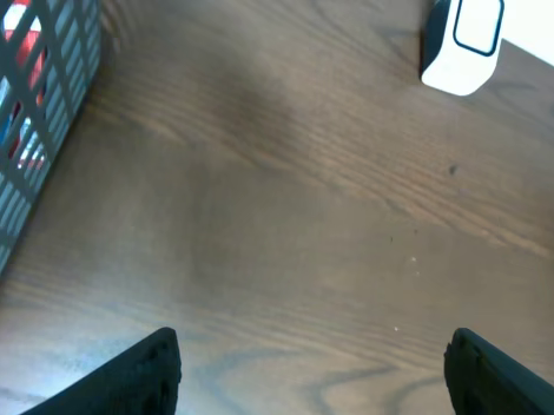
For alignment with the gray basket seen at [4, 104], the direction of travel is left.
In the gripper's forward direction, the gap from the tips to the gray basket seen at [4, 104] measures 5 inches.
